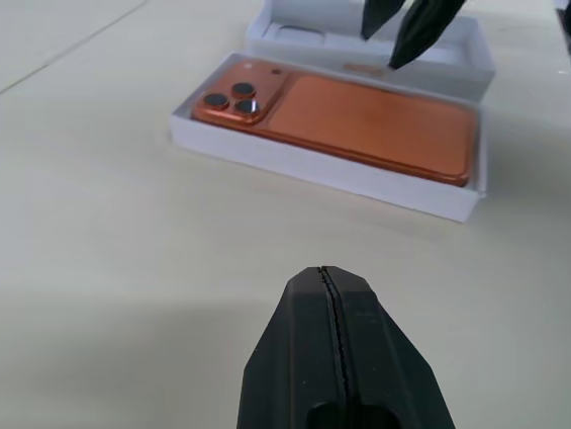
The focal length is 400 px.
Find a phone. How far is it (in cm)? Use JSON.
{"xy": [249, 101], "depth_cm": 23.0}
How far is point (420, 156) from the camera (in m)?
0.210
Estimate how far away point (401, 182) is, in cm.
20.8
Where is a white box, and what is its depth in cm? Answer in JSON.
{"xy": [453, 202], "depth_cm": 20.6}
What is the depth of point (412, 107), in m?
0.239
